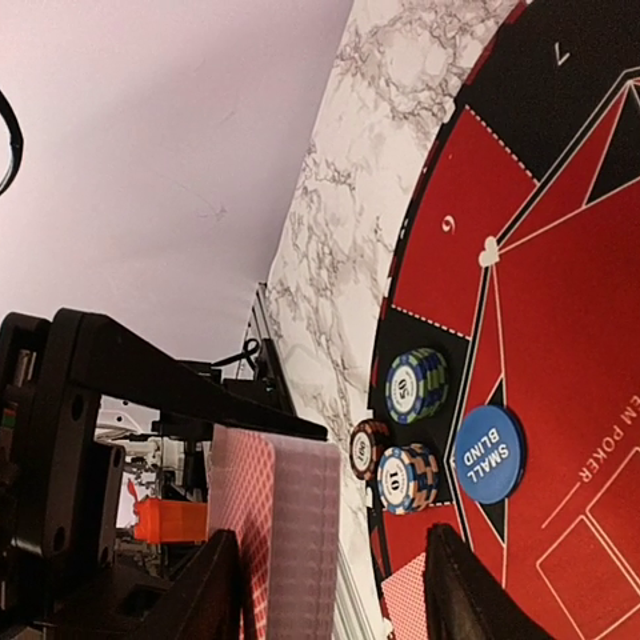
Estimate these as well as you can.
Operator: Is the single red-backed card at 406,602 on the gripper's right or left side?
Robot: right
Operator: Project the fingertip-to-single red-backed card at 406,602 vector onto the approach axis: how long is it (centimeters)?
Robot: 8.3
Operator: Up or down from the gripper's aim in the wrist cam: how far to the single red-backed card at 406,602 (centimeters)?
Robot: down: 18.2
